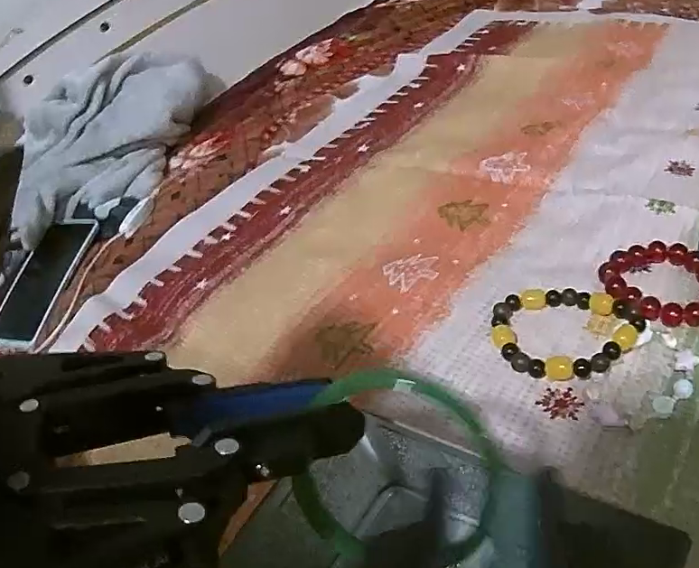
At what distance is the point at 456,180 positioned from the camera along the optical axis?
44.2cm

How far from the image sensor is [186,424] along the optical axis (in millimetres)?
173

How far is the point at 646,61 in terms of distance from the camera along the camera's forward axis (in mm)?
514

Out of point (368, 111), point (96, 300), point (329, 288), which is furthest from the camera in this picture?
point (368, 111)

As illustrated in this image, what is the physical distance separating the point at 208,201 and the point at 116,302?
0.481 feet

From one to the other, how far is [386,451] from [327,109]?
528 millimetres

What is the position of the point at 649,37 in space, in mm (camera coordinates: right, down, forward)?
(342, -318, 561)

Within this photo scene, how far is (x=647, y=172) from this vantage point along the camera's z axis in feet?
1.223

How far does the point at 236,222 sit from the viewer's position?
50.8cm

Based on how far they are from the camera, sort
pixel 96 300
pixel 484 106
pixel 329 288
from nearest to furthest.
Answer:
pixel 329 288
pixel 96 300
pixel 484 106

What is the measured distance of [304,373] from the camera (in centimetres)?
32.9

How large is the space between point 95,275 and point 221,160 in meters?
0.200

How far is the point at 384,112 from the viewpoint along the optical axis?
59.8cm

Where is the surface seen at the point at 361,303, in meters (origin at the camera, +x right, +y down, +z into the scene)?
(0.008, 0.013, 0.360)

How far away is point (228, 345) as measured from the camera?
37.8cm

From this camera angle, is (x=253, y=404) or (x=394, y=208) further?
(x=394, y=208)

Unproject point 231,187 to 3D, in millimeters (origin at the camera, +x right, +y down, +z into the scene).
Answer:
(-125, -101, 566)

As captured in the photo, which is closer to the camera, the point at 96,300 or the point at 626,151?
the point at 626,151

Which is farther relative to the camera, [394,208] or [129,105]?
[129,105]

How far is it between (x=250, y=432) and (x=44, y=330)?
0.443 m

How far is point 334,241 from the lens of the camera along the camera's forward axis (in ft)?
1.414

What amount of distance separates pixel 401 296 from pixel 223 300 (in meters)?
0.147

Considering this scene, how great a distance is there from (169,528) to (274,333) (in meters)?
0.253
